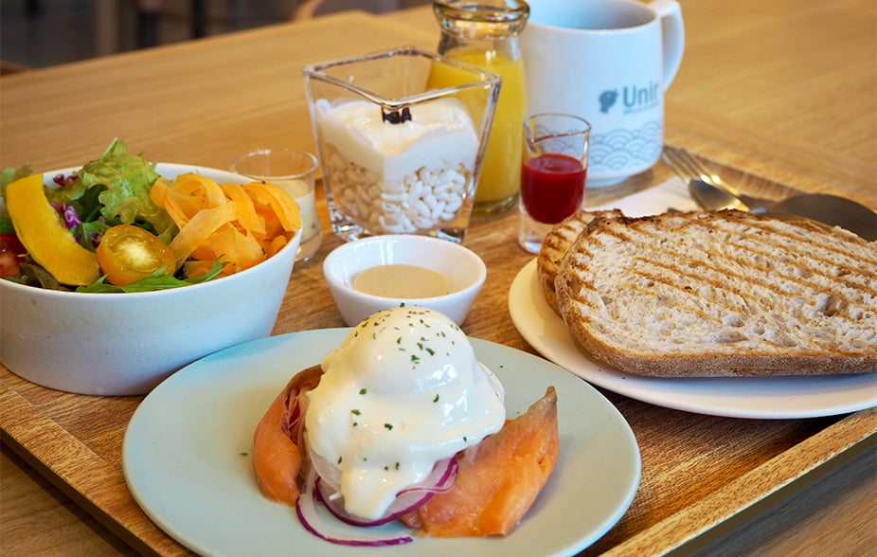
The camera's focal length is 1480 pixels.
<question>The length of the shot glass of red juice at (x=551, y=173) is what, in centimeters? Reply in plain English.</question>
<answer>In the real world, the longest dimension of the shot glass of red juice at (x=551, y=173) is about 6.7 cm.</answer>
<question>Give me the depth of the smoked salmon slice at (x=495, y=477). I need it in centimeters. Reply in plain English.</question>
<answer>The distance between the lens and the smoked salmon slice at (x=495, y=477) is 51.3 cm.</answer>
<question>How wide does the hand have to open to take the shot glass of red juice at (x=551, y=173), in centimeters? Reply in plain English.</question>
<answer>To fit around the shot glass of red juice at (x=551, y=173), the fingers should spread 3.1 cm.</answer>
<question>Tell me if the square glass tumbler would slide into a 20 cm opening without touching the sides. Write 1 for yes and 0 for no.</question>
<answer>1</answer>
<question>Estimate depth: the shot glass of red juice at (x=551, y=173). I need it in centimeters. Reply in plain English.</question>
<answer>The shot glass of red juice at (x=551, y=173) is at a depth of 69.5 cm.</answer>
